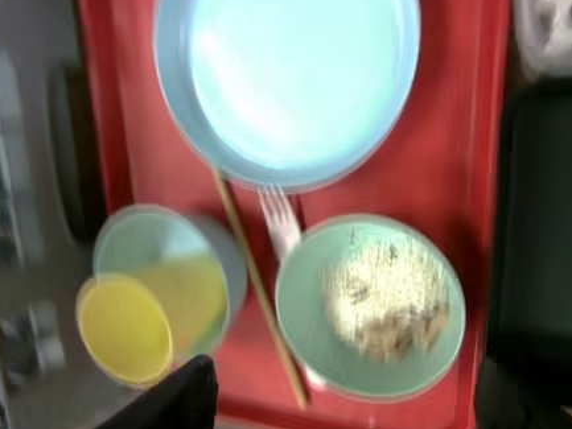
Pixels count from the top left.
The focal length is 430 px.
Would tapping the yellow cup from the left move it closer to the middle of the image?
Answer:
yes
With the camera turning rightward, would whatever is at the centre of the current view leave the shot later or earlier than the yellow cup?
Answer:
later
